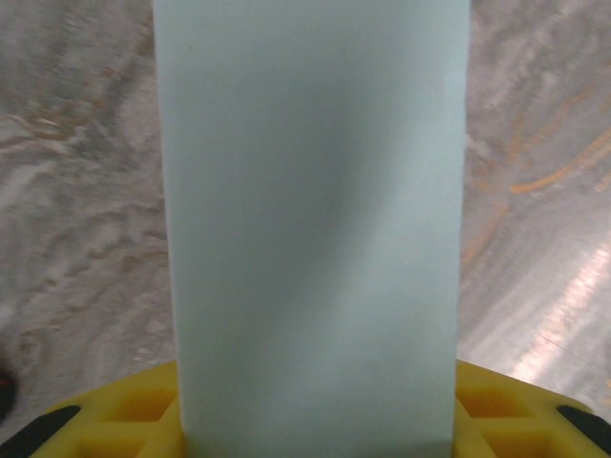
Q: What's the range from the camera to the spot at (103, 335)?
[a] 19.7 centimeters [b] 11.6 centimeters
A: [a] 19.7 centimeters
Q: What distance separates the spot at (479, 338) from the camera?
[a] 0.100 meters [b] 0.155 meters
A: [b] 0.155 meters
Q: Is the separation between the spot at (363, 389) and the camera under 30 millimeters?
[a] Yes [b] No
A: [b] No
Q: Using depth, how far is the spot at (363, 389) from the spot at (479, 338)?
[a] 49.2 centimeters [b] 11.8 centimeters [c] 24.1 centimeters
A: [b] 11.8 centimeters
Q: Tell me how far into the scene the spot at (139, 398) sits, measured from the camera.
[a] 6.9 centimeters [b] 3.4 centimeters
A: [a] 6.9 centimeters
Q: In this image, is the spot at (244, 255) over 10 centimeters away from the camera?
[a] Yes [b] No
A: [b] No
